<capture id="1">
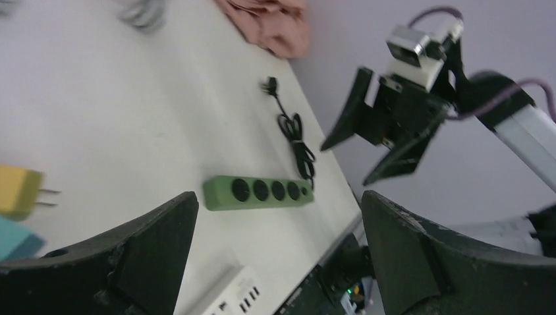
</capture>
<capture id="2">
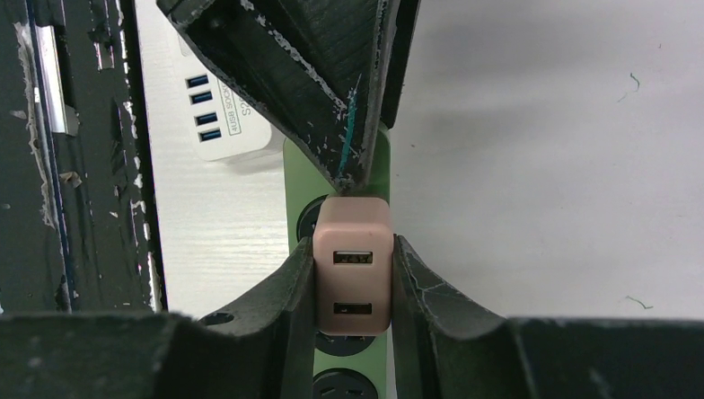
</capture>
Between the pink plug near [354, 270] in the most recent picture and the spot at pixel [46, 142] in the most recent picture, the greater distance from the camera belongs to the spot at pixel [46, 142] in the most recent picture.
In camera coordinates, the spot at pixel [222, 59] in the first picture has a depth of 0.58 m.
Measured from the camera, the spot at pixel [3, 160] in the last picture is 0.26 m away.
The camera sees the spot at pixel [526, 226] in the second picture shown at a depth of 0.24 m.
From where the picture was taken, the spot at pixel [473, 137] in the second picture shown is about 0.24 m away.
